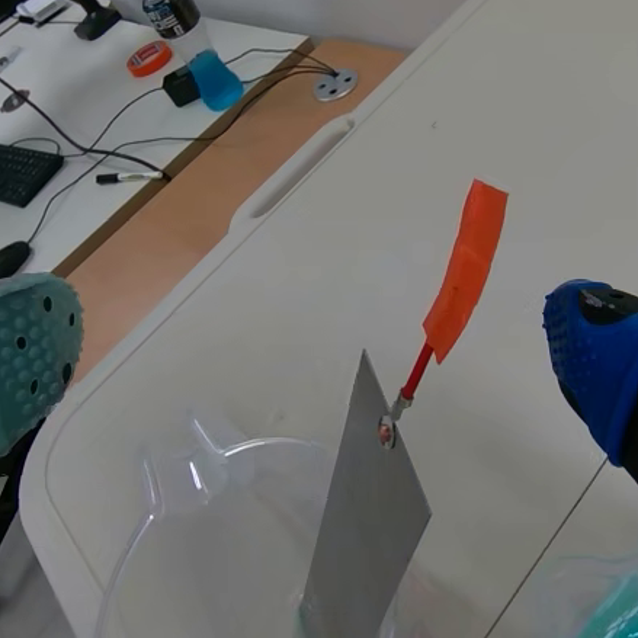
Exchanging the bottle @ <169, 5> with the handle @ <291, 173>, does the handle travel toward the image's left or right side?
(A) right
(B) left
(B)
Moving straight from the camera at a steady speed, which of the handle or the blue solution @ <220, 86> would be reached sooner?
(A) the handle
(B) the blue solution
(A)
A scanner reads this picture one horizontal line at a time, beginning with the bottom line. Which of the handle or the bottle @ <169, 5> does it reach first?
(A) the bottle
(B) the handle
(B)
If this photo were flipped upside down, would the handle appear above the bottle @ <169, 5>?
(A) no
(B) yes
(B)
In the camera's view, which way would the handle need to slide to line up with the bottle @ <169, 5>: right or left?
(A) left
(B) right
(A)
Would a person facing the camera need to reach to their left to get the blue solution?
(A) no
(B) yes
(A)
